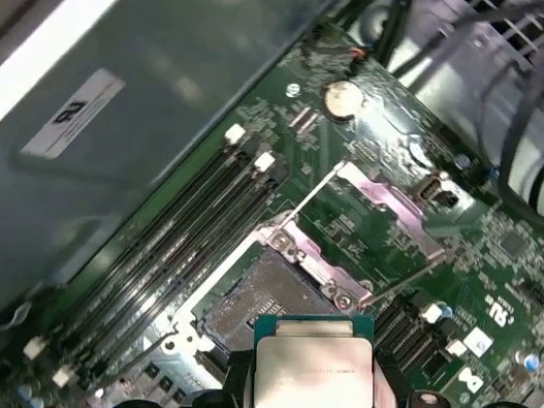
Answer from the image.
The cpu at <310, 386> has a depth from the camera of 147 mm.
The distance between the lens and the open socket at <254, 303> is 218 mm.
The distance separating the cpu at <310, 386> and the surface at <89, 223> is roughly 121 mm.
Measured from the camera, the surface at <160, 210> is 221 mm away.
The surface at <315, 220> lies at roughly 222 mm from the camera.
